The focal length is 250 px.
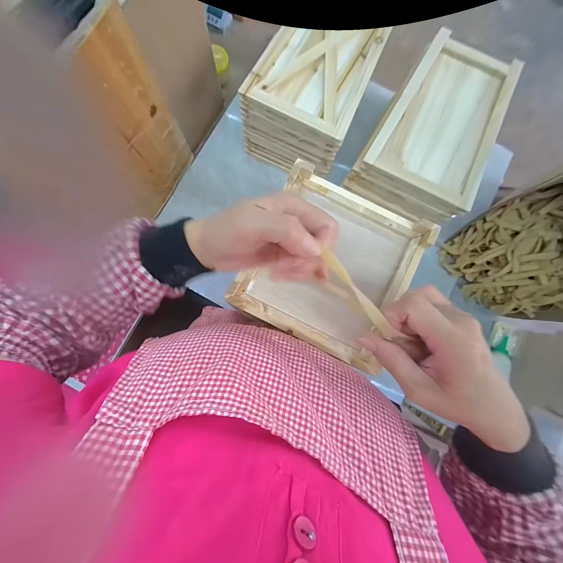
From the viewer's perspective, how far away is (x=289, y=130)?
1.839 ft

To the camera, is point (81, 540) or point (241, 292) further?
point (241, 292)

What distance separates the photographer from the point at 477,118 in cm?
56.7

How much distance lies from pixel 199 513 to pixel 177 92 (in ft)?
2.27

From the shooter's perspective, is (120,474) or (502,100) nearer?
(120,474)

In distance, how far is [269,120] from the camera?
0.56 metres

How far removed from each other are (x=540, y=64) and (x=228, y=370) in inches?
51.67

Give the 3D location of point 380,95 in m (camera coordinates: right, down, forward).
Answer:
(0.294, -0.555, 0.761)

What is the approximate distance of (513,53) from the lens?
0.82 metres

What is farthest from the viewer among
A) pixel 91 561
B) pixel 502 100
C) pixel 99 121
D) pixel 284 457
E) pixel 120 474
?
pixel 502 100

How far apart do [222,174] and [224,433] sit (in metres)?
0.71

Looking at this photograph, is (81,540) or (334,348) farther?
(334,348)

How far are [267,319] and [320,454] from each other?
17.0 centimetres

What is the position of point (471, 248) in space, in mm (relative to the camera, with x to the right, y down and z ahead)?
(463, -80, 634)

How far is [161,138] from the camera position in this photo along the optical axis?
56.6 centimetres

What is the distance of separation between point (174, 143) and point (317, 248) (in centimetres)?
60.1

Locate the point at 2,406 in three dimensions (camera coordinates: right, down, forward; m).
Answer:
(-0.169, 0.075, 0.150)

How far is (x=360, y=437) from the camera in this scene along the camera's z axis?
196mm

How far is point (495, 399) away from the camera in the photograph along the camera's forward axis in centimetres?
19.5

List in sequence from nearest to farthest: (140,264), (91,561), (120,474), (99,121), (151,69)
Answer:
(91,561) → (120,474) → (140,264) → (99,121) → (151,69)

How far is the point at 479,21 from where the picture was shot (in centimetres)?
83.0

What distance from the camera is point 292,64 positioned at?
543 millimetres

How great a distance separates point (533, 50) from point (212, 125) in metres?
1.04
